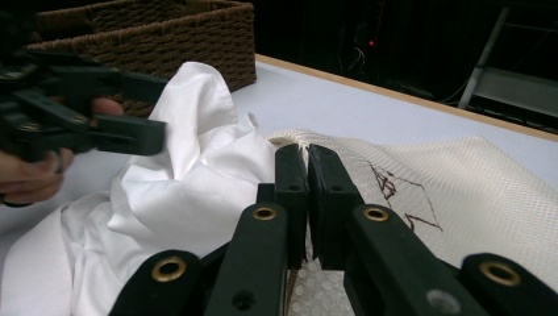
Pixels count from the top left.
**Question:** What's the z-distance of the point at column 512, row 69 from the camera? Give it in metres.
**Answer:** 1.319 m

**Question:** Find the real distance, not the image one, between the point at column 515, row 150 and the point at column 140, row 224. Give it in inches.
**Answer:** 15.9 in

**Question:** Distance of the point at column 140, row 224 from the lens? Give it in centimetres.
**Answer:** 17.3 cm

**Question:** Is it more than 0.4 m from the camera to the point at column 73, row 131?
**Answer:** No

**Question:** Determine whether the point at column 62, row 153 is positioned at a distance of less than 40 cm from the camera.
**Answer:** Yes

